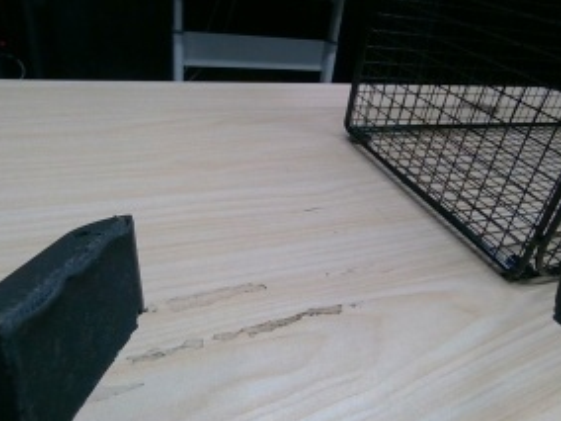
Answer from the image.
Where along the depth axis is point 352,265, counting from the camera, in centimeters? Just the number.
24.1
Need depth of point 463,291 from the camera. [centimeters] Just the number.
23.1
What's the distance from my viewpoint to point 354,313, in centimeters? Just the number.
21.1
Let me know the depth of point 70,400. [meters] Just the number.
0.066
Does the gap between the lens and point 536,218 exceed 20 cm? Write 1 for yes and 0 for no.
1
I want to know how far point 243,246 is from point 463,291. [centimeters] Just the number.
12.5
